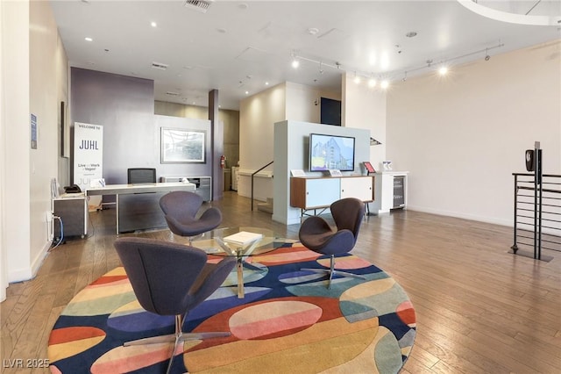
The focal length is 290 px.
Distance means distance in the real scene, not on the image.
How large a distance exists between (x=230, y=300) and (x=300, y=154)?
415cm

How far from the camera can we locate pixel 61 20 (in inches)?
192

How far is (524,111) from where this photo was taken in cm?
569

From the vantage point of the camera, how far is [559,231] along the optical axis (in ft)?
17.4

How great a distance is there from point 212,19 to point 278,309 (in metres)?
4.60

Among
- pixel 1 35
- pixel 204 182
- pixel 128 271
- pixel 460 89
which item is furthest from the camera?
pixel 204 182

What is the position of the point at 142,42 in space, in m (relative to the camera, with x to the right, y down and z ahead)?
(-2.74, -2.86, 5.72)

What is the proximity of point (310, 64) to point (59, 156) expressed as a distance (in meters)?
5.73

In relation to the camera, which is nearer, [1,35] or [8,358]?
[8,358]

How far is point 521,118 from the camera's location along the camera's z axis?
226 inches

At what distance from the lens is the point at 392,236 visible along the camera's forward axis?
504 cm

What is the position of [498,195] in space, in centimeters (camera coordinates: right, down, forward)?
(460, 18, 609)

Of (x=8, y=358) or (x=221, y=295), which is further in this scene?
(x=221, y=295)

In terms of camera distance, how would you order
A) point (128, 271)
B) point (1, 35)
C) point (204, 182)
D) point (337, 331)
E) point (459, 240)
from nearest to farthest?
point (128, 271), point (337, 331), point (1, 35), point (459, 240), point (204, 182)

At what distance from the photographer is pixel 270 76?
25.9 ft

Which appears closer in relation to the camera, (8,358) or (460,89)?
(8,358)

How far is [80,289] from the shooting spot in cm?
286

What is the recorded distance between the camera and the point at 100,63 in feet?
23.0

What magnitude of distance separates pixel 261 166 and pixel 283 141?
3392 millimetres

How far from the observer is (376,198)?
725cm

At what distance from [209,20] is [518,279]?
563 cm

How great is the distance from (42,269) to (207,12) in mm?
4222

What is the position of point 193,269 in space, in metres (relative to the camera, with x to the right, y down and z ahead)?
(-0.53, 0.50, 1.75)
